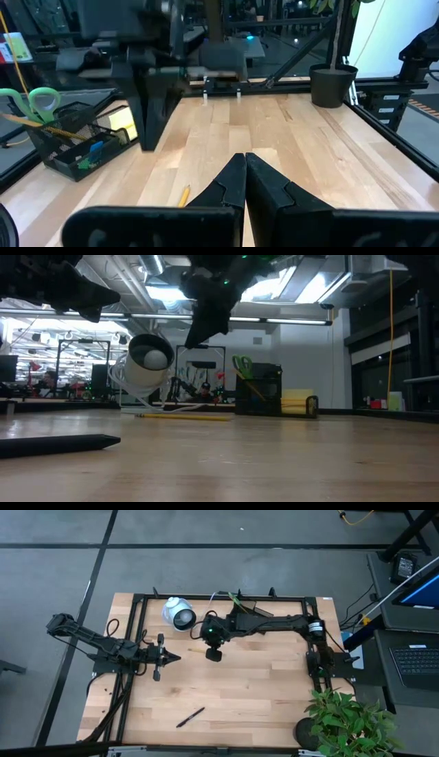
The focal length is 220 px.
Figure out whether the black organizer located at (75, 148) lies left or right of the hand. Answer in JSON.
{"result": "left"}
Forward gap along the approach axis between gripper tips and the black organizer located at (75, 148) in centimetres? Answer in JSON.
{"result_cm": 29}
